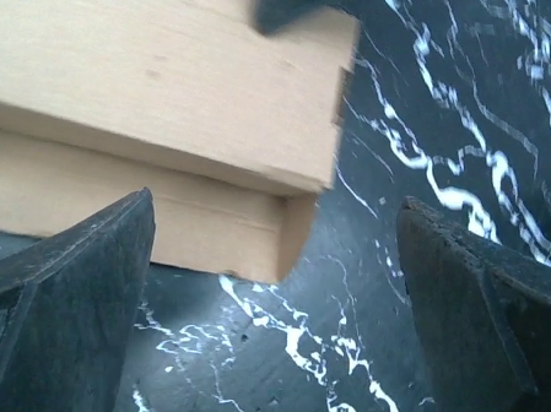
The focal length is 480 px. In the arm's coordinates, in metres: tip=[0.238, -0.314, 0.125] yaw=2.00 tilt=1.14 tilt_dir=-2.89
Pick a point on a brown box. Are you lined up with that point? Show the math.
Brown box: at (84, 65)
Spot straight below the gripper: (200, 227)
Error right in the picture: about -0.061 m
Error up in the picture: about 0.061 m
Picture right, in the arm's axes = (cos(yaw), sin(yaw)) = (cos(2.00), sin(2.00)) = (-0.416, 0.909)
Picture up, in the arm's axes = (-sin(yaw), cos(yaw)) = (-0.909, -0.416)
Move = error right * picture right + error up * picture up = -0.061 * (-0.416, 0.909) + 0.061 * (-0.909, -0.416) = (-0.030, -0.081) m
New position = tip + move = (0.238, -0.314) + (-0.030, -0.081) = (0.208, -0.395) m
Length of the move = sqrt((-0.030)^2 + (-0.081)^2) = 0.086 m
Lined up (within 0.02 m)? 0.086 >= 0.02, so no
